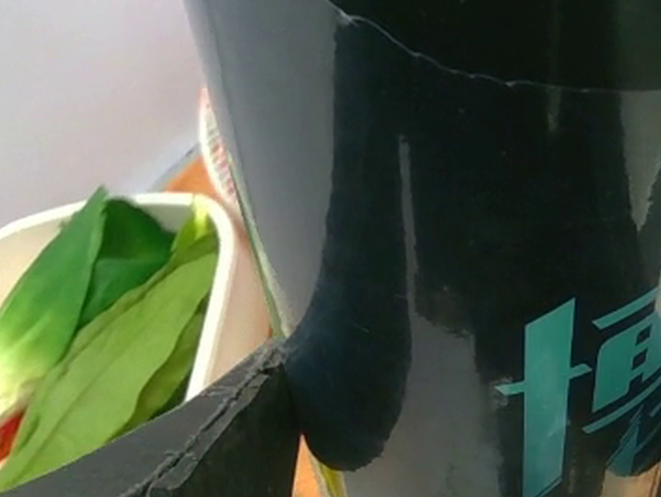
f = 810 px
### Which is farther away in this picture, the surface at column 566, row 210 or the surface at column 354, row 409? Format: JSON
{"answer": "surface at column 354, row 409"}

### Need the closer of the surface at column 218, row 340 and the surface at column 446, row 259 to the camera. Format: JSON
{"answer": "surface at column 446, row 259"}

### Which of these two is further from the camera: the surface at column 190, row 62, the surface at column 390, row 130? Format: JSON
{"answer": "surface at column 190, row 62"}

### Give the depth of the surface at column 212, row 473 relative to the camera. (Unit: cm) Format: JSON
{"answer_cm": 9.8}

